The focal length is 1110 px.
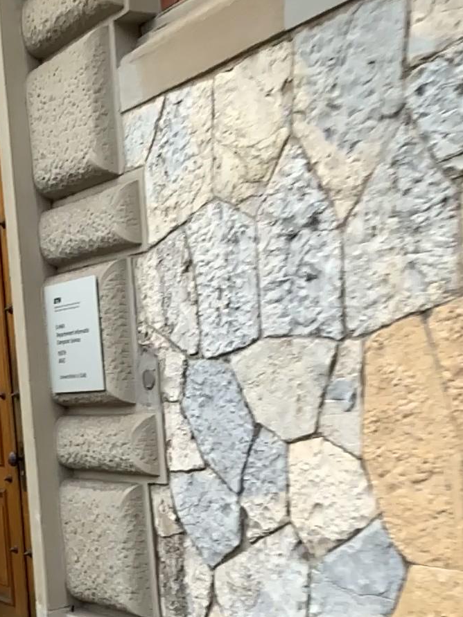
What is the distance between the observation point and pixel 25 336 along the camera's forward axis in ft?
13.2

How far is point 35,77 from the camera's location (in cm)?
406

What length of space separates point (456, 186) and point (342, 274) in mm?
443

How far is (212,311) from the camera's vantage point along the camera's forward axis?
3414mm

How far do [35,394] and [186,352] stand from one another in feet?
2.54

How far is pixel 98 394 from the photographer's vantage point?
12.9 ft

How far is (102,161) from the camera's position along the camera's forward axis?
3861 millimetres

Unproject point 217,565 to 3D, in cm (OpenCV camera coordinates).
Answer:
(-4, 81, 343)

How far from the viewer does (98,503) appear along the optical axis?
394 centimetres

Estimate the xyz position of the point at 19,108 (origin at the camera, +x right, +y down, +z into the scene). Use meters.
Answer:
(-0.76, -0.71, 4.02)

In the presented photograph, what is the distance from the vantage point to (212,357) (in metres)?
3.42

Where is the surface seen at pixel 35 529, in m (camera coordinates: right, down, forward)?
(-0.74, 0.84, 4.13)

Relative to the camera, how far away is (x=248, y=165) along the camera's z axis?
324 centimetres

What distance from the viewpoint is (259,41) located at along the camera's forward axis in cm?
320

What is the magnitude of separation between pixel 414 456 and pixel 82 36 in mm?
2044
